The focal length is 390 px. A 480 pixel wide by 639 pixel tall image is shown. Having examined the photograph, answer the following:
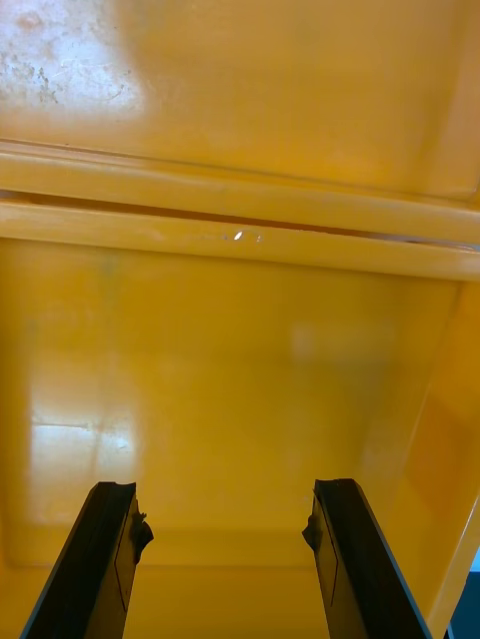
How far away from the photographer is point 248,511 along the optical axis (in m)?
0.30

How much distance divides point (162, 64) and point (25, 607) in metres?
0.37

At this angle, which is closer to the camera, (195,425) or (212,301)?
(212,301)

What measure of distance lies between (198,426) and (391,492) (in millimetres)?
166

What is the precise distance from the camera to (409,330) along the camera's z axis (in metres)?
0.26

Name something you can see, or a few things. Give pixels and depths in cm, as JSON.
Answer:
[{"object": "bare bin floor", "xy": [229, 380], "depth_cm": 26.3}]

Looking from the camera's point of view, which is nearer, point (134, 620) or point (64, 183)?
point (64, 183)

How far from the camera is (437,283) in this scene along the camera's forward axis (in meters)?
0.25

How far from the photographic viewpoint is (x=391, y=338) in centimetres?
26.2

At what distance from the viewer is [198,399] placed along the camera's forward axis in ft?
0.87

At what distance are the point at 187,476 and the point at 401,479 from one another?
165mm

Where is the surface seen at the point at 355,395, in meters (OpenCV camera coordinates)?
(0.088, 0.060, 0.275)

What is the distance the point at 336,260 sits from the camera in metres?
0.18

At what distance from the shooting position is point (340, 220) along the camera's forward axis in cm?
17.0

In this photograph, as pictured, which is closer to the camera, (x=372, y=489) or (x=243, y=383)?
(x=243, y=383)

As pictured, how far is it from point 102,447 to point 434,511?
23.5cm

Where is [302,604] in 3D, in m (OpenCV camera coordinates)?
(0.057, 0.234, 0.308)

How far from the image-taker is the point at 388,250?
17.7 centimetres
